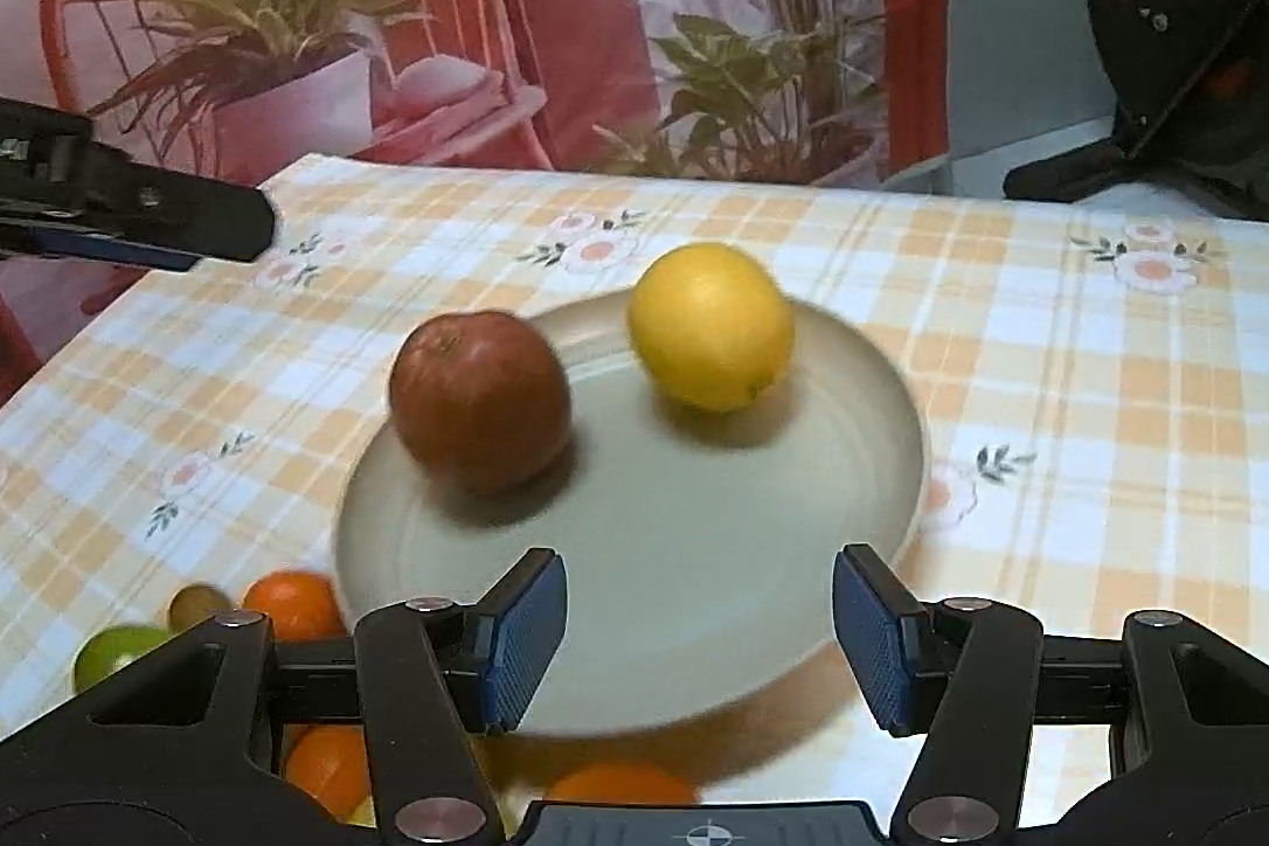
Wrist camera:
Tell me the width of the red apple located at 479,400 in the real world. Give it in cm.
6.3 cm
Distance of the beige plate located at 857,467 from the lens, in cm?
28.1 cm
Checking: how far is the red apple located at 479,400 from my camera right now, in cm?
27.4 cm
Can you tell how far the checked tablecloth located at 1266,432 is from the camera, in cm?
25.9 cm
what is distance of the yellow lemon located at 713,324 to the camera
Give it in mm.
292 mm
